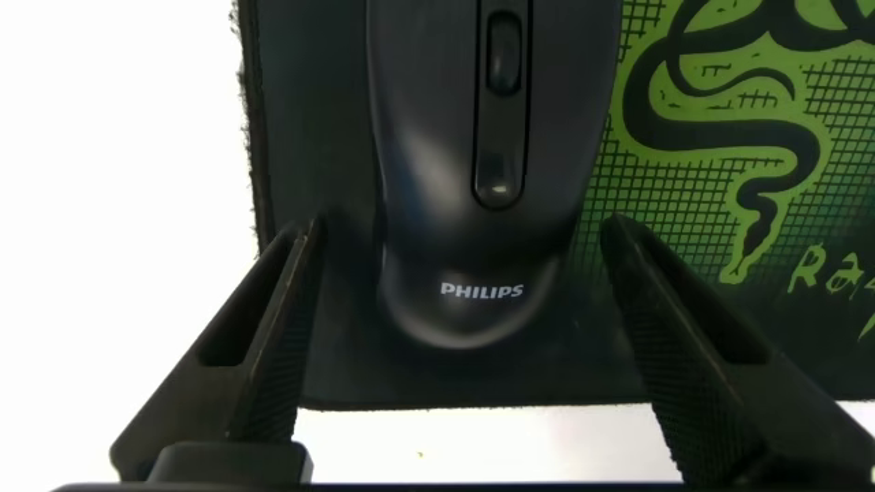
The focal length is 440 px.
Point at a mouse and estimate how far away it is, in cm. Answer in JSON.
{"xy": [483, 151], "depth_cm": 9.2}
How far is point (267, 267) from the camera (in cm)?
9.8
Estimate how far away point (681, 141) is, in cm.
13.4
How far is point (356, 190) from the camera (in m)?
0.131
